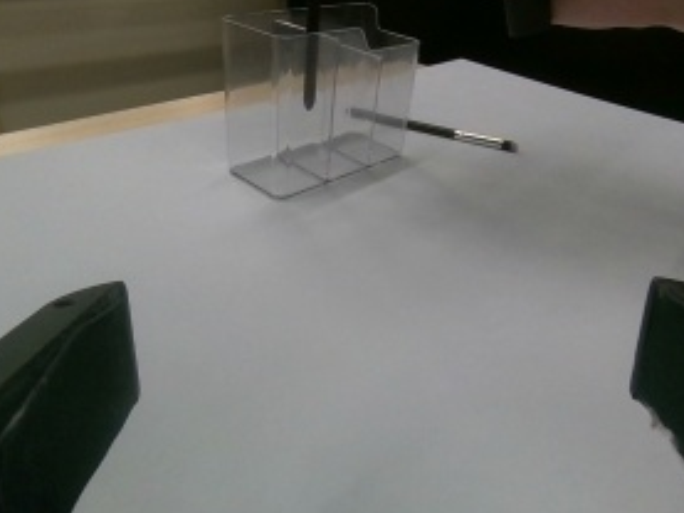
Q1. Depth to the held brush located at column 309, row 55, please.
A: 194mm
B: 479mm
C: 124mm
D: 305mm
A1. D

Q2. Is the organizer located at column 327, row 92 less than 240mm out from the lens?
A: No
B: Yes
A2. A

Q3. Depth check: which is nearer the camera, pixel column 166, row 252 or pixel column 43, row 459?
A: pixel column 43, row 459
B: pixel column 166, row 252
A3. A

